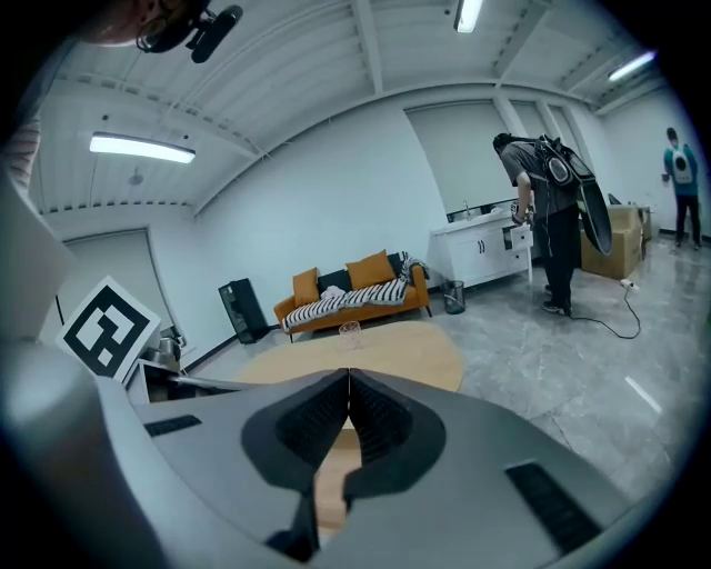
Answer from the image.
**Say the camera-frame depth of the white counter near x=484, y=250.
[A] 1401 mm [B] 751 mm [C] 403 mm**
A

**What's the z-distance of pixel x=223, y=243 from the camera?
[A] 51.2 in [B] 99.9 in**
B

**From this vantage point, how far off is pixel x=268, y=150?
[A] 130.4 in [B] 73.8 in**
B

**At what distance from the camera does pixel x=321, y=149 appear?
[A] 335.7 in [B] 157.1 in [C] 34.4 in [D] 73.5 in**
D

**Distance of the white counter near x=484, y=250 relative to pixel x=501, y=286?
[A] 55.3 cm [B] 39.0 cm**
A

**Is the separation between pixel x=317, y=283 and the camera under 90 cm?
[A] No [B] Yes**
A

